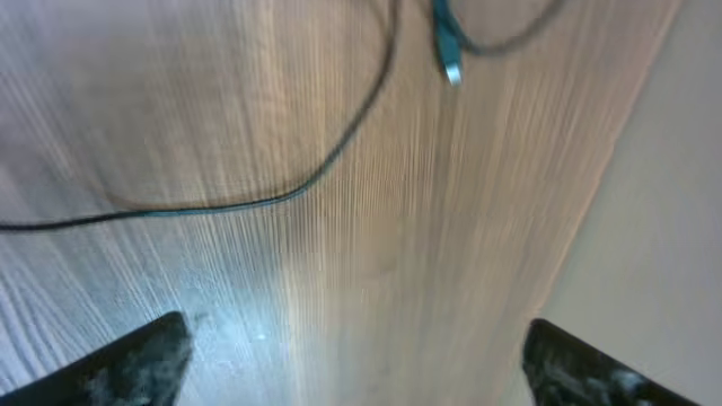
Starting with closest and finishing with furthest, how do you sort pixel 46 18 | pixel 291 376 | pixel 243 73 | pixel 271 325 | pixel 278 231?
pixel 46 18 < pixel 243 73 < pixel 278 231 < pixel 271 325 < pixel 291 376

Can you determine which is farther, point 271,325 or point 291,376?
point 291,376

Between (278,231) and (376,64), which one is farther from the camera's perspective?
(278,231)

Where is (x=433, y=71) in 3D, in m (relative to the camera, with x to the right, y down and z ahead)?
(0.045, -0.084, 0.230)

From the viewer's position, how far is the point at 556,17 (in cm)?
25.9

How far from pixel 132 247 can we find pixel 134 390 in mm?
139

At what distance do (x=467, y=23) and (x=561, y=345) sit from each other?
0.673 ft

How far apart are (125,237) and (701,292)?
0.506 m

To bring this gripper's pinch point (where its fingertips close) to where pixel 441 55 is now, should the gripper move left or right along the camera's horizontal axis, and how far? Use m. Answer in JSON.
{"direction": "right", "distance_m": 0.051}

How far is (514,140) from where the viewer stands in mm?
304

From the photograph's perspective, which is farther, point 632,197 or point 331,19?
point 632,197

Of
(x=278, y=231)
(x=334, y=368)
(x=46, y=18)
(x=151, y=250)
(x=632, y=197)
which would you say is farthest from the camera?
(x=632, y=197)

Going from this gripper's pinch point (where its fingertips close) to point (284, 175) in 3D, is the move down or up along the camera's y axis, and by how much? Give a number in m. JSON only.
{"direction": "up", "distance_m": 0.051}

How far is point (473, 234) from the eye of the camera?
13.40 inches

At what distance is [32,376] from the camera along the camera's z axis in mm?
198

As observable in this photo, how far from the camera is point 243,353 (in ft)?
0.882

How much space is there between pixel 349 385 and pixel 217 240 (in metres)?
0.231

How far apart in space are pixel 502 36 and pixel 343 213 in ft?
0.524

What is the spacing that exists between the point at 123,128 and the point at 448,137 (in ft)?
0.650

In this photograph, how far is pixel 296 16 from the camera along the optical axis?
6.90 inches

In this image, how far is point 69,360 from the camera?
204mm

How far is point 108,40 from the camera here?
0.145 metres

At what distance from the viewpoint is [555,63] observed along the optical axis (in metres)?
0.282

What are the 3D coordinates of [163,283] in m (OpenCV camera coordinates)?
(-0.114, 0.046, 0.209)

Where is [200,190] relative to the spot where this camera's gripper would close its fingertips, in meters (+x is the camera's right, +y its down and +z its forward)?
(-0.085, -0.041, 0.099)

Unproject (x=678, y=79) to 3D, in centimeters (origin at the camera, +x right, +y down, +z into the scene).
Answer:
(29.8, -11.7, 34.1)

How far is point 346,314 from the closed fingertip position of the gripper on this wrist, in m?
0.219
